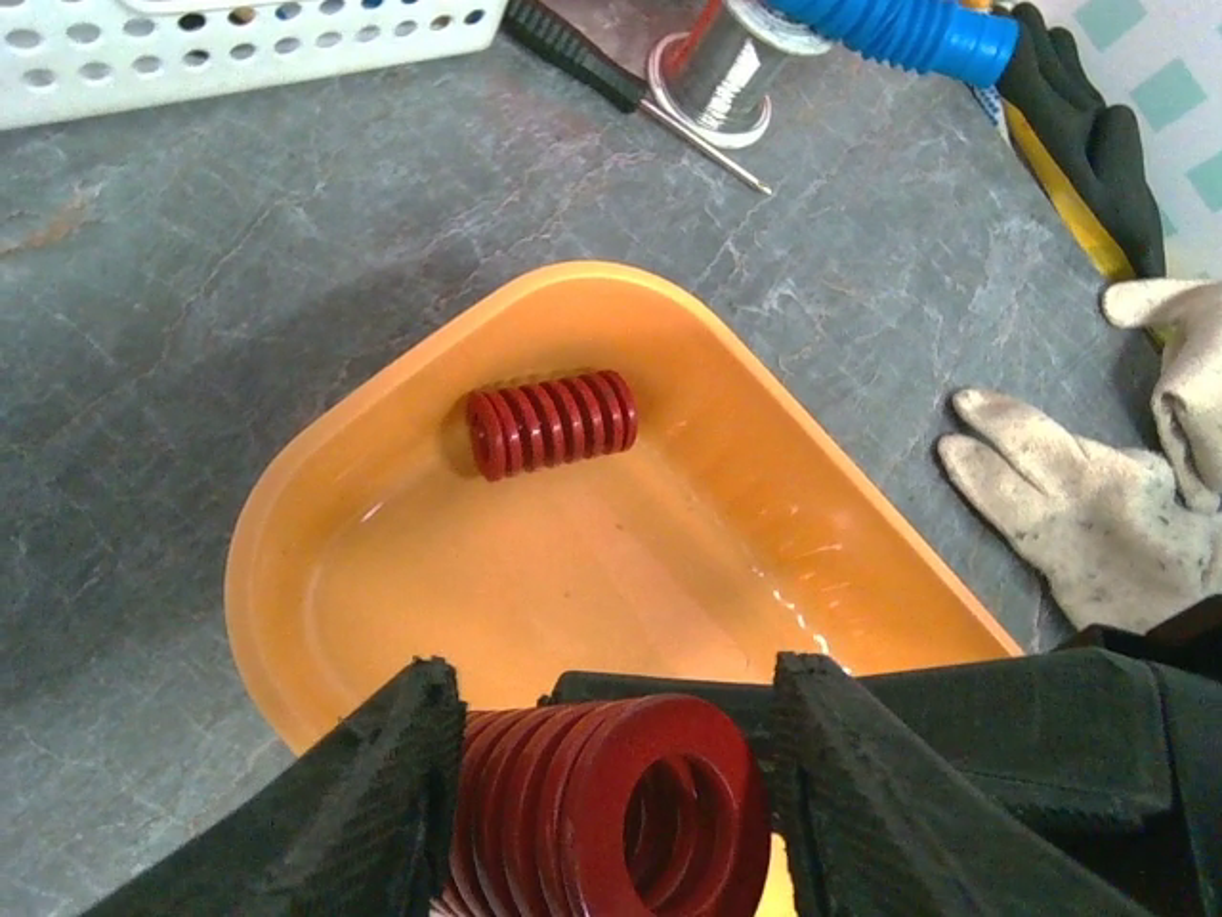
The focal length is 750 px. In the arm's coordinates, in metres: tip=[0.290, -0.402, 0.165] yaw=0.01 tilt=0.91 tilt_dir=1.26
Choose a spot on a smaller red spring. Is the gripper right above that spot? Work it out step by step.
Smaller red spring: at (554, 423)
Going straight down, the gripper lands at: (627, 728)
Error right in the image ~ 0.021 m, ignoring height (the point only appears left of the landing spot because of the viewpoint)
Error up in the image ~ 0.100 m
Image right, in the arm's axes = (cos(yaw), sin(yaw)) = (cos(0.01), sin(0.01)) = (1.000, 0.010)
Image up, in the arm's axes = (-sin(yaw), cos(yaw)) = (-0.010, 1.000)
Move = error right * image right + error up * image up = 0.021 * (1.000, 0.010) + 0.100 * (-0.010, 1.000) = (0.020, 0.100) m
New position = tip + move = (0.290, -0.402) + (0.020, 0.100) = (0.310, -0.302) m
Length of the move = sqrt(0.020**2 + 0.100**2) = 0.102 m
Lined up (within 0.02 m)? 0.102 >= 0.02, so no
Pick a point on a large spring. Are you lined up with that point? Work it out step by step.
Large spring: at (611, 812)
Going straight down, the gripper lands at: (627, 728)
Error right in the image ~ -0.006 m
Error up in the image ~ -0.009 m
Image right, in the arm's axes = (cos(yaw), sin(yaw)) = (cos(0.01), sin(0.01)) = (1.000, 0.010)
Image up, in the arm's axes = (-sin(yaw), cos(yaw)) = (-0.010, 1.000)
Move = error right * image right + error up * image up = -0.006 * (1.000, 0.010) + (-0.009) * (-0.010, 1.000) = (-0.006, -0.009) m
New position = tip + move = (0.290, -0.402) + (-0.006, -0.009) = (0.284, -0.411) m
Length of the move = sqrt((-0.006)**2 + (-0.009)**2) = 0.011 m
Lined up (within 0.02 m)? 0.011 < 0.02, so yes
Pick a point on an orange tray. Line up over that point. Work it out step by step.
Orange tray: at (382, 440)
Going straight down, the gripper lands at: (627, 728)
Error right in the image ~ -0.031 m
Error up in the image ~ 0.088 m
Image right, in the arm's axes = (cos(yaw), sin(yaw)) = (cos(0.01), sin(0.01)) = (1.000, 0.010)
Image up, in the arm's axes = (-sin(yaw), cos(yaw)) = (-0.010, 1.000)
Move = error right * image right + error up * image up = -0.031 * (1.000, 0.010) + 0.088 * (-0.010, 1.000) = (-0.032, 0.088) m
New position = tip + move = (0.290, -0.402) + (-0.032, 0.088) = (0.258, -0.314) m
Length of the move = sqrt((-0.032)**2 + 0.088**2) = 0.094 m
Lined up before moving (within 0.02 m)? 0.094 >= 0.02, so no
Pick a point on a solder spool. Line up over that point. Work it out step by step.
Solder spool: at (722, 73)
Going straight down, the gripper lands at: (627, 728)
Error right in the image ~ 0.088 m
Error up in the image ~ 0.275 m
Image right, in the arm's axes = (cos(yaw), sin(yaw)) = (cos(0.01), sin(0.01)) = (1.000, 0.010)
Image up, in the arm's axes = (-sin(yaw), cos(yaw)) = (-0.010, 1.000)
Move = error right * image right + error up * image up = 0.088 * (1.000, 0.010) + 0.275 * (-0.010, 1.000) = (0.085, 0.276) m
New position = tip + move = (0.290, -0.402) + (0.085, 0.276) = (0.375, -0.126) m
Length of the move = sqrt(0.085**2 + 0.276**2) = 0.289 m
Lined up before moving (within 0.02 m)? 0.289 >= 0.02, so no
